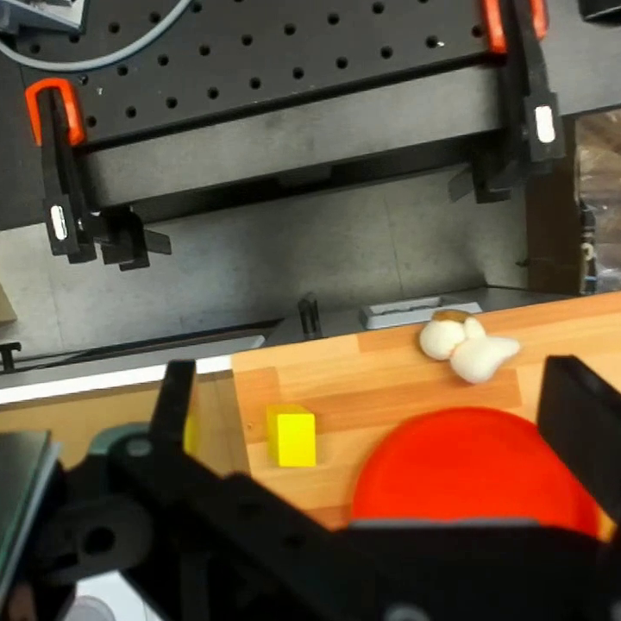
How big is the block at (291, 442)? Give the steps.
Physical size ≈ 4.8 cm
Opposite edges: (290, 404), (292, 466)
Apparent size = √((292 - 290)² + (466 - 404)²) = 62 px
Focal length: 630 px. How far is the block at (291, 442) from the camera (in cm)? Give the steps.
Depth = focal length · physical size / apparent size = 630 · 4.8 / 62 = 48.8 cm
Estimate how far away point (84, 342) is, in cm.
115.9
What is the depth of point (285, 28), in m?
0.375
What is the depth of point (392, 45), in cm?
36.5
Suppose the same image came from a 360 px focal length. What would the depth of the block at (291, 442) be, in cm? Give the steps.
Depth = focal length · physical size / apparent size = 360 · 4.8 / 62 = 27.9 cm
